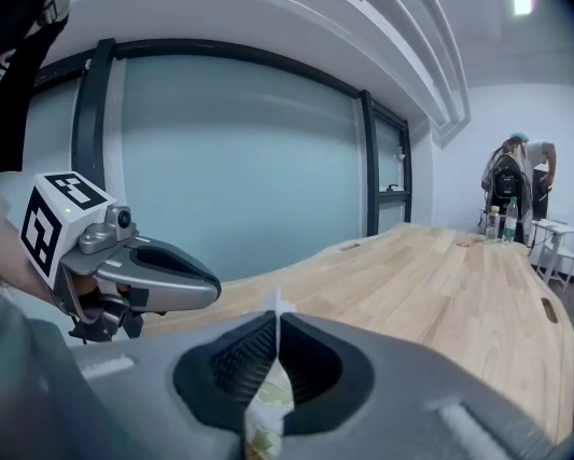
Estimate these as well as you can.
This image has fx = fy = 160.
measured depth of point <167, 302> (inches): 4
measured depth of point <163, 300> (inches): 4
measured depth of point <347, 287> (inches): 15
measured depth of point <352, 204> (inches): 49
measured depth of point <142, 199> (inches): 21
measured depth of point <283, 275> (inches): 18
